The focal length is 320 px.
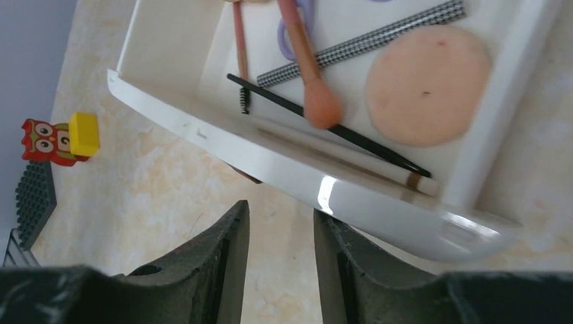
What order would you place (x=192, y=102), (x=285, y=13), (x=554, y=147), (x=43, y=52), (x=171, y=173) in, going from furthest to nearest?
(x=43, y=52)
(x=171, y=173)
(x=192, y=102)
(x=285, y=13)
(x=554, y=147)

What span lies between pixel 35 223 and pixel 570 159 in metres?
0.629

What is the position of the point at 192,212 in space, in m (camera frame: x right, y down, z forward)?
(-0.083, 0.044, 0.284)

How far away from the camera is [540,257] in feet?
0.443

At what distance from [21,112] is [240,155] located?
60.9 cm

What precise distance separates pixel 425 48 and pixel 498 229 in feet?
0.311

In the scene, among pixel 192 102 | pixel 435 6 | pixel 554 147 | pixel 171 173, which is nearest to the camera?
pixel 554 147

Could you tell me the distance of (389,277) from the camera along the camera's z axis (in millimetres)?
67

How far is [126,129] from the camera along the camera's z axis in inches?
14.86

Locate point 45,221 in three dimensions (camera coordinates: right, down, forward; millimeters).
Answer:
(-371, 91, 498)

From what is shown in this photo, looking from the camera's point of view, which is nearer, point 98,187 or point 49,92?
point 98,187

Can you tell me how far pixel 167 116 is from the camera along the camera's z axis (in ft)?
0.601

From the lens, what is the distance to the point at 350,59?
0.193 m

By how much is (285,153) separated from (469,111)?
8.3cm

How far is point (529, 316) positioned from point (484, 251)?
0.073m

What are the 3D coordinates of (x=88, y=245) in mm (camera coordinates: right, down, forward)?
(-245, 104, 401)

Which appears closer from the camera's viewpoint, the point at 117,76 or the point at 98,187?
the point at 117,76

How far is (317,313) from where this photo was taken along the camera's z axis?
7.77 inches

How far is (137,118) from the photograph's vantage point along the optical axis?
36.4 centimetres

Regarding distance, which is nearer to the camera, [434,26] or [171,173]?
[434,26]

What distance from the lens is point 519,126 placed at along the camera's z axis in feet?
0.476

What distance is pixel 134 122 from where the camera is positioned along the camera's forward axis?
0.366m

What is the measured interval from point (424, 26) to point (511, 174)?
3.22 inches
